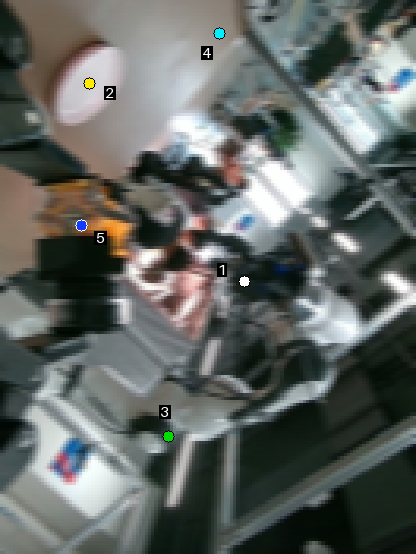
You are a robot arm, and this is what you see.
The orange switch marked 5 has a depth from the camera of 0.15 m.
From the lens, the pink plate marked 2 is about 0.72 m away.
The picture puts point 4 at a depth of 1.07 m.
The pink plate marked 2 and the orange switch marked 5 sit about 0.72 m from each other.
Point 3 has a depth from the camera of 0.69 m.
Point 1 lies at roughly 0.61 m from the camera.
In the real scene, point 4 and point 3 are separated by 1.15 m, point to point.
